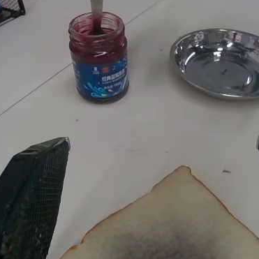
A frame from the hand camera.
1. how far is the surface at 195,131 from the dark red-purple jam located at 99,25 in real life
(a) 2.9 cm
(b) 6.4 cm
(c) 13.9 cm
c
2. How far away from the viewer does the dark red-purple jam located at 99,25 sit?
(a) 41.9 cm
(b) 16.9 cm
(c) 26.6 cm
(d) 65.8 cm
c
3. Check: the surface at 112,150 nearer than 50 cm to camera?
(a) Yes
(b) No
a
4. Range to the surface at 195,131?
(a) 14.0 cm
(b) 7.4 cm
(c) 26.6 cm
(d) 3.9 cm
c
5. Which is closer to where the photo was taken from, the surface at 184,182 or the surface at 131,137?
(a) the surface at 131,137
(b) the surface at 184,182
b
